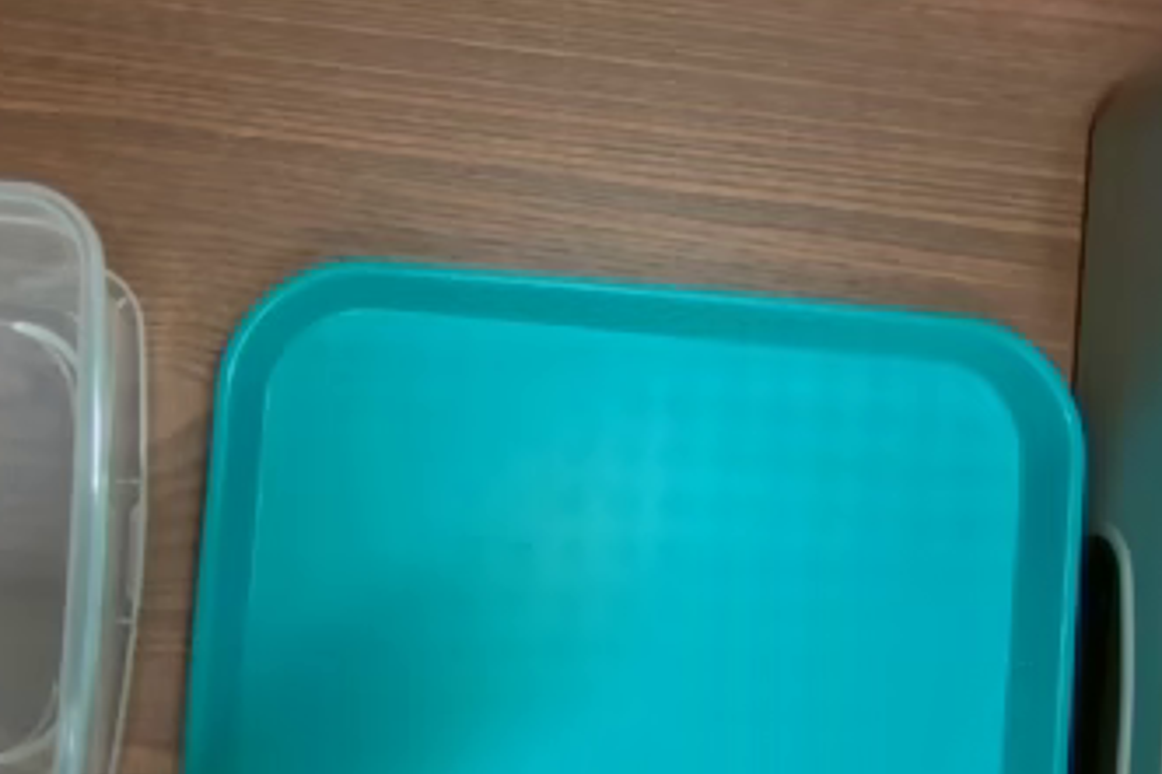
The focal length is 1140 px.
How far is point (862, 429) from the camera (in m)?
0.41
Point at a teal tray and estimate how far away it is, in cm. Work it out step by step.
Position in the image: (635, 593)
Opposite edges: (189, 694), (1061, 758)
Size in pixels = sqrt((1061 - 189)^2 + (758 - 694)^2) = 874 px
Real size ≈ 30.5 cm
Distance from the camera = focal length * real size / size in pixels = 1140 * 30.5 / 874 = 39.8 cm
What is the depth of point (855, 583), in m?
0.41
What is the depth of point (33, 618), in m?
0.38
